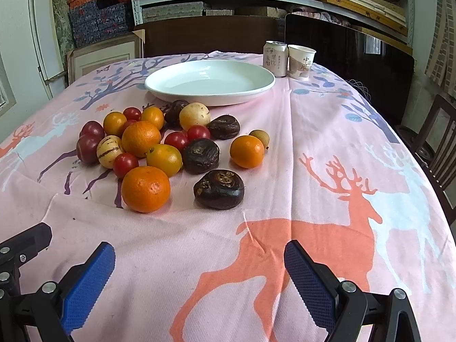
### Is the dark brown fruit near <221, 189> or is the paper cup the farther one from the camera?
paper cup

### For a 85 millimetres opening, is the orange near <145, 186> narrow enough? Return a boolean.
true

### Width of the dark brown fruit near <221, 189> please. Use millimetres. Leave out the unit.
45

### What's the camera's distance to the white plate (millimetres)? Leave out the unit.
417

